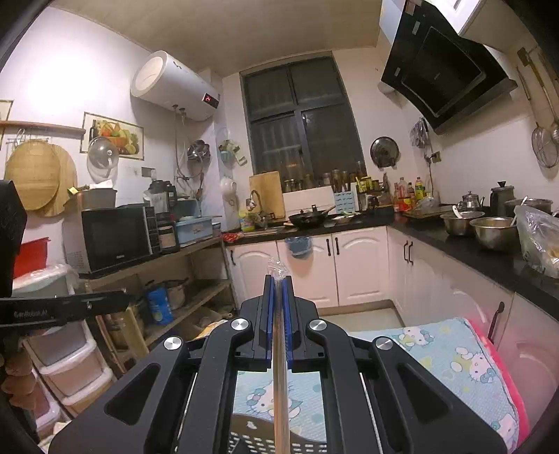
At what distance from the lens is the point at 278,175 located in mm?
2075

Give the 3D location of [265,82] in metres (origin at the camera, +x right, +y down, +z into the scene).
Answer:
(-0.147, -1.775, 2.142)

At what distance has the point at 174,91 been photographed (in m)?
1.250

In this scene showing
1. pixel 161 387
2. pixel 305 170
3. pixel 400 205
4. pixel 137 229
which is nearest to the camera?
pixel 161 387

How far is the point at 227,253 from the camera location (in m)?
1.677

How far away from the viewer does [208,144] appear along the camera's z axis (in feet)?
5.999

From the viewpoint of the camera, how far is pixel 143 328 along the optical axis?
2.634ft

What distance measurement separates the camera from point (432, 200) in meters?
1.290

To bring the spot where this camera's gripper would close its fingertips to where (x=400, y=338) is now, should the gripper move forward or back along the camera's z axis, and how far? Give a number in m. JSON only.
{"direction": "forward", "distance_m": 0.284}

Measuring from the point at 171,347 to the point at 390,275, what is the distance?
62.65 inches

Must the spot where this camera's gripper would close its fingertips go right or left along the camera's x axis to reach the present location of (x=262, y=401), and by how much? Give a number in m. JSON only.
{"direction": "left", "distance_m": 0.031}

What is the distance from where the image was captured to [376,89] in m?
1.711

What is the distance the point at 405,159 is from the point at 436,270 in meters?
1.470

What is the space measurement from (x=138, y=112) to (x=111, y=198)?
98.5cm

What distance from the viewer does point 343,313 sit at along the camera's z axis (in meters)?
1.545

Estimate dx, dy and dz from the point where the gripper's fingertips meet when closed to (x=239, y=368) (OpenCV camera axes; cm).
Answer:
(-1.5, 1.4, -6.4)

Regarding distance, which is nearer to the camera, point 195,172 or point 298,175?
point 195,172

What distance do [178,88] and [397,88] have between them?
5.311 feet

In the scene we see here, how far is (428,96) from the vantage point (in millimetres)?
894

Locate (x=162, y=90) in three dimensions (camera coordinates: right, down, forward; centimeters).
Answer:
(-85.0, -103.0, 116.8)

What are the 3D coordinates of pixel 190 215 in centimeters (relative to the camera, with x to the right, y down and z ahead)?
(-68.1, -11.2, 158.3)

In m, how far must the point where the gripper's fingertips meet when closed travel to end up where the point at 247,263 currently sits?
1.568

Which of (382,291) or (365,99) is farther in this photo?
(365,99)

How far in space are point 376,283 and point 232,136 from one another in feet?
6.572

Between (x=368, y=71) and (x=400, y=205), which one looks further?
(x=368, y=71)

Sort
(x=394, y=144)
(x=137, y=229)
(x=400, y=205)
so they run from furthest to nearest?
(x=394, y=144), (x=400, y=205), (x=137, y=229)

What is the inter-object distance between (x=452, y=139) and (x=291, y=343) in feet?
5.343
